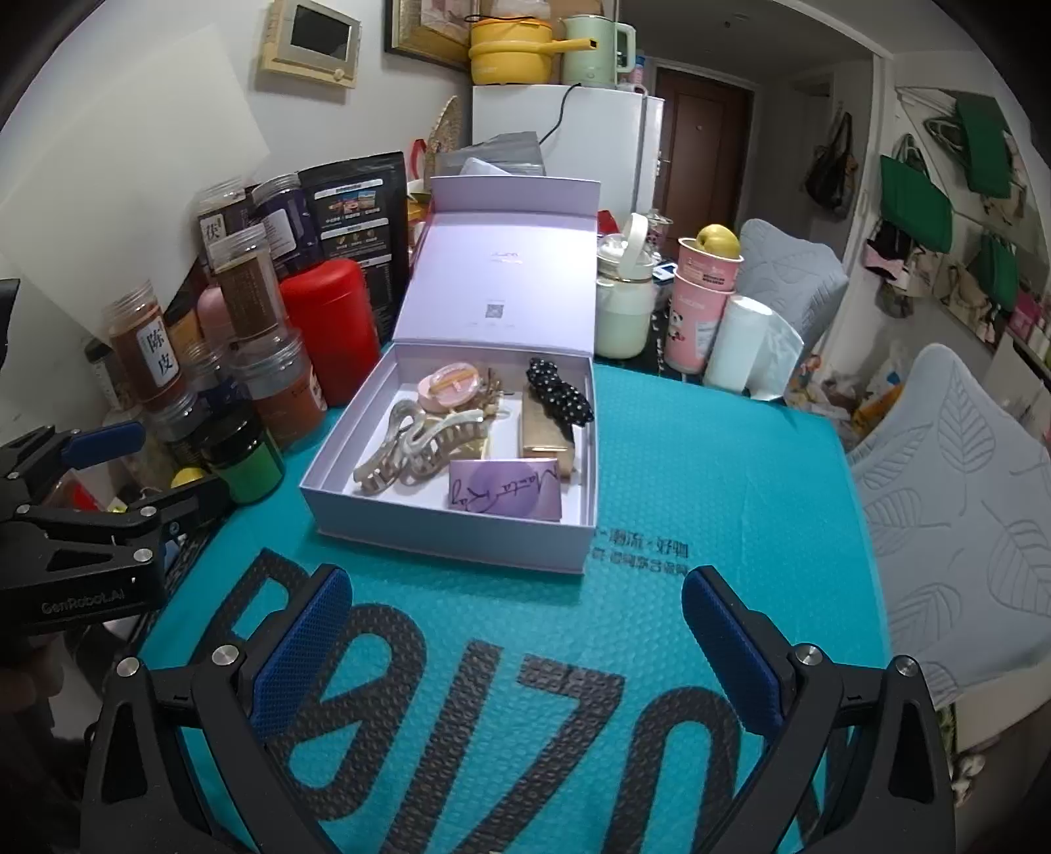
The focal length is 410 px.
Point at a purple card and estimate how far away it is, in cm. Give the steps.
Position in the image: (494, 487)
Edge pixels: (449, 490), (559, 490)
Size in pixels = 559 - 449 = 110 px
Physical size ≈ 8.7 cm
Depth = focal length × physical size / size in pixels = 410 × 8.7 / 110 = 32.4 cm
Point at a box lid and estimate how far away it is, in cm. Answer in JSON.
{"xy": [505, 256], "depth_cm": 45.2}
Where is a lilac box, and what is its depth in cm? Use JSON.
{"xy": [501, 289], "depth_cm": 43.7}
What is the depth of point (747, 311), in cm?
40.5
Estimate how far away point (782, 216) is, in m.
2.007
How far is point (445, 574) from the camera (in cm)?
29.0
